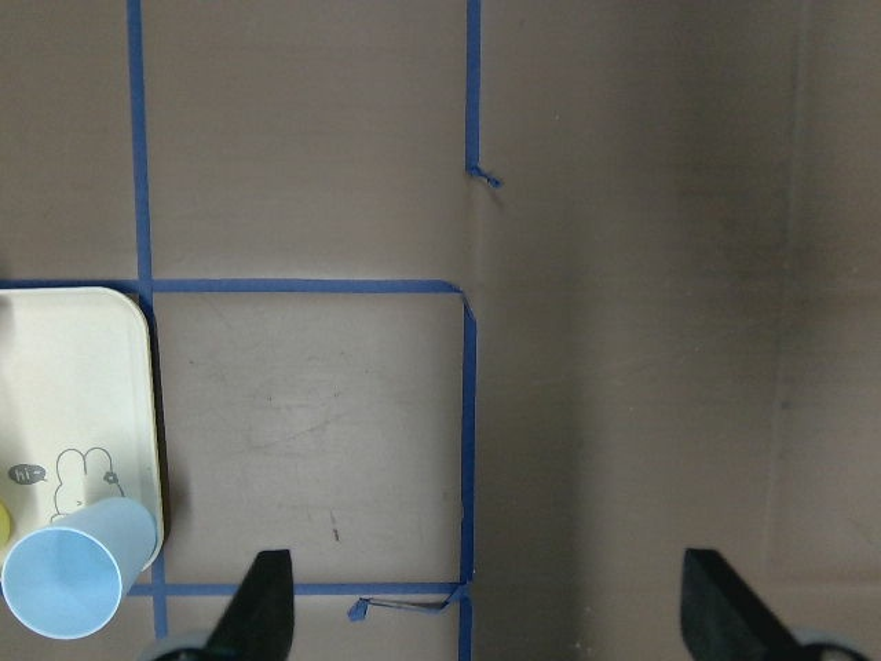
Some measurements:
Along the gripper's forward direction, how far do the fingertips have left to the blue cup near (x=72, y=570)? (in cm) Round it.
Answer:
28 cm from the fingertips.
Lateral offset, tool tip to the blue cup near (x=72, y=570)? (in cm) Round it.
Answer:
Something like 28 cm to the left.
